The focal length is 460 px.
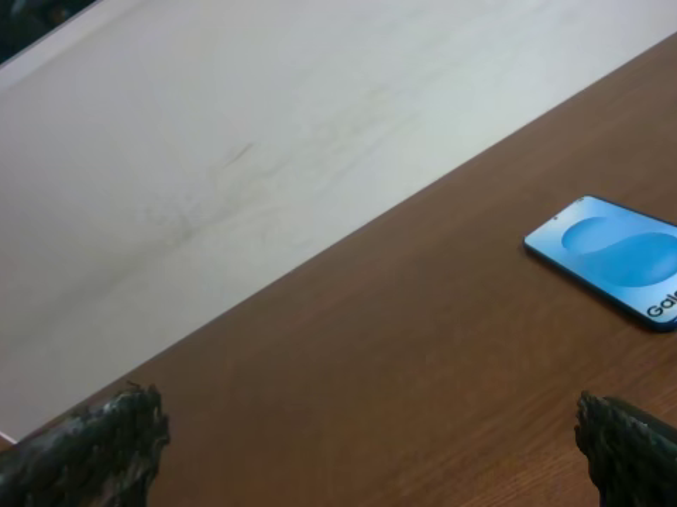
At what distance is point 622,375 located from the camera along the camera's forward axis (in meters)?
0.25

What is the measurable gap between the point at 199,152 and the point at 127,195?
0.349 feet

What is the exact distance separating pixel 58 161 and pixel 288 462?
1.505 ft

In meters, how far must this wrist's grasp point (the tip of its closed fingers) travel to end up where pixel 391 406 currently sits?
0.26

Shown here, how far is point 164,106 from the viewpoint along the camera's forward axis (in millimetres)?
563

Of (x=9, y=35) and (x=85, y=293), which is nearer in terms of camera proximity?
(x=9, y=35)

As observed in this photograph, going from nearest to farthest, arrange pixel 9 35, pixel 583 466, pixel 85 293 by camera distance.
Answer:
1. pixel 583 466
2. pixel 9 35
3. pixel 85 293

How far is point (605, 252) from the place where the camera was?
1.062 ft

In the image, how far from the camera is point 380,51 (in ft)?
1.83

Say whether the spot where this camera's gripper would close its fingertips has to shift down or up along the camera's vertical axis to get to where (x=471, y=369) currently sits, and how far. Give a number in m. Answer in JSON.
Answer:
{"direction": "down", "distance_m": 0.050}

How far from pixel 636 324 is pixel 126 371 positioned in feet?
2.19

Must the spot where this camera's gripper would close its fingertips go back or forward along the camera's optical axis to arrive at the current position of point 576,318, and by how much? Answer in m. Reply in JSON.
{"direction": "forward", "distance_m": 0.210}

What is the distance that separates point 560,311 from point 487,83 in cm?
37.8

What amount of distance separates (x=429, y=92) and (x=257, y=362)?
393 mm

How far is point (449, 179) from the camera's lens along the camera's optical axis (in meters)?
0.60

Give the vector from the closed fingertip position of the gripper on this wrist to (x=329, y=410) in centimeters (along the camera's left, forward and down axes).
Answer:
(1.5, 28.5, 9.6)

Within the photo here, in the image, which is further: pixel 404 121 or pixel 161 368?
pixel 161 368

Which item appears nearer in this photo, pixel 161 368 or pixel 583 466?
pixel 583 466

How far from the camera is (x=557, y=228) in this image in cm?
37.8

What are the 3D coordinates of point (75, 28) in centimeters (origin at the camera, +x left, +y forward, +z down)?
(28.7, 52.7, -24.7)

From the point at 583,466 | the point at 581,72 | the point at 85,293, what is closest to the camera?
the point at 583,466

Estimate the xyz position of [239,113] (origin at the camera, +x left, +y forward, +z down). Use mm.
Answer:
(120, 573, -171)

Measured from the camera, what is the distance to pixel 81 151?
0.58 metres

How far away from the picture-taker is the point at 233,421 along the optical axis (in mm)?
444

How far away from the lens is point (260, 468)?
372 mm

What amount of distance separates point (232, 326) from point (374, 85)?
1.190 ft

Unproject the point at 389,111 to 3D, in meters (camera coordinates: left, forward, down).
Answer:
(-0.067, 0.587, -0.183)
